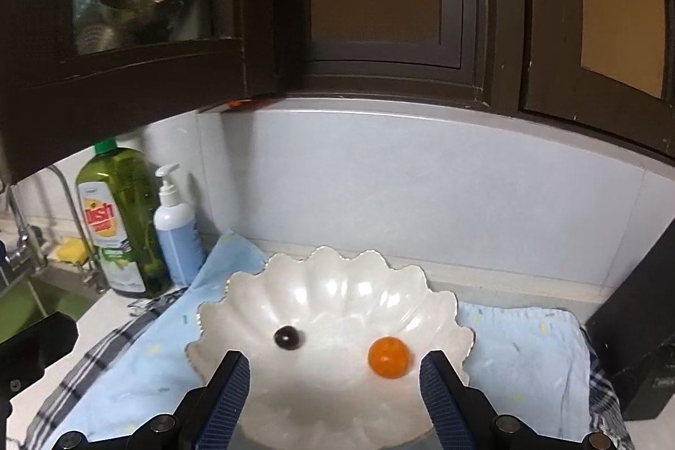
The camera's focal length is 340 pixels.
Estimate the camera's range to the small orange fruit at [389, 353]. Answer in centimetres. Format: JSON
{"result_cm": 33.2}

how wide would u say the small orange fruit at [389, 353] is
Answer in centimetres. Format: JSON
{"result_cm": 4.3}

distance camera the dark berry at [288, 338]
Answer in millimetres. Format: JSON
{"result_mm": 368}

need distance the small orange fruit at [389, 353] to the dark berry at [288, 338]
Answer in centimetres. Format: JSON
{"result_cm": 11.2}

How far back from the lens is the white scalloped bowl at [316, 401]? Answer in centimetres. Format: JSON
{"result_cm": 32.1}

